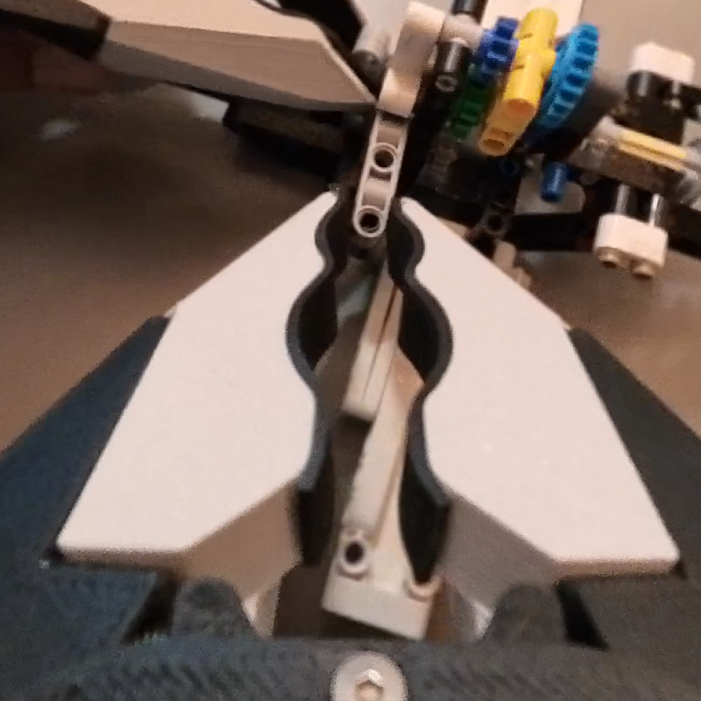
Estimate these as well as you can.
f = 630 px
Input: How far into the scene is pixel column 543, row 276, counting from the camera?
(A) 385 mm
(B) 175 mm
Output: (B)
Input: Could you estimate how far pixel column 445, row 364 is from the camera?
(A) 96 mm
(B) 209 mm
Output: (A)
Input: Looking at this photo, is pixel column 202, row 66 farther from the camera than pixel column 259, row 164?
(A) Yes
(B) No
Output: (B)
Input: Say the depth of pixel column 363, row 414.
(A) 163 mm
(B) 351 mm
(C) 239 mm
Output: (A)
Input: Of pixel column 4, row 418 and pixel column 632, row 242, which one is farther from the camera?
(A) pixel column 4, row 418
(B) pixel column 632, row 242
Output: (A)
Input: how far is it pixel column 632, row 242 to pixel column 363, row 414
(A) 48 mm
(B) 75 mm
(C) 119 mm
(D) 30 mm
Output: (B)
